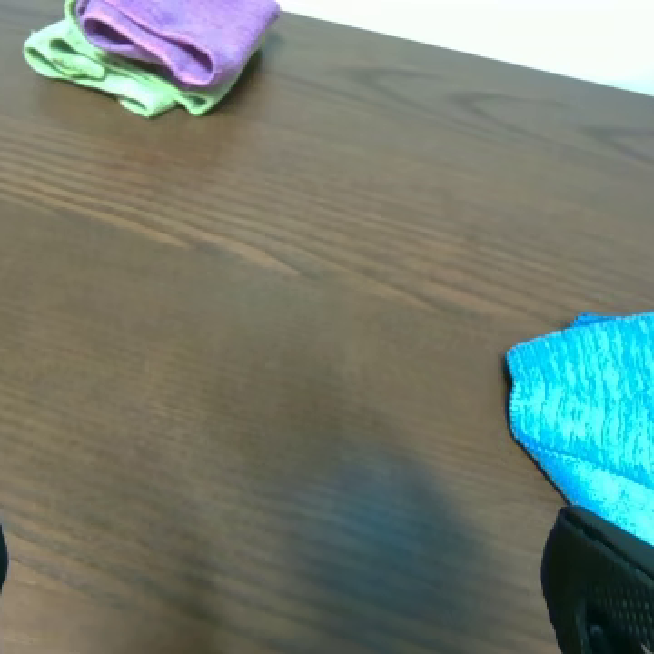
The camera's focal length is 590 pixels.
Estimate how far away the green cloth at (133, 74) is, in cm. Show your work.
Real size ≈ 12.6 cm
Endpoints: (41, 30), (208, 110)
Size in pixels = √((208 − 41)² + (110 − 30)²) = 185 px
Depth = focal length × real size / size in pixels = 590 × 12.6 / 185 = 40.2 cm
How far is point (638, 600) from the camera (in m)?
0.07
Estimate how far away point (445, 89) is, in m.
0.49
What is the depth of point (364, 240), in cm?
34.2
